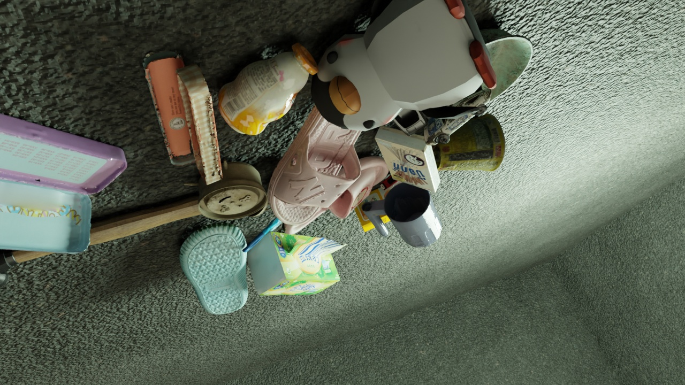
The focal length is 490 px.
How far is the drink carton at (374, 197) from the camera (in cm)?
95.6
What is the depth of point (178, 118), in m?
0.499
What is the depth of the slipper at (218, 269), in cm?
88.7
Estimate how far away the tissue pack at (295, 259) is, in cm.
98.1
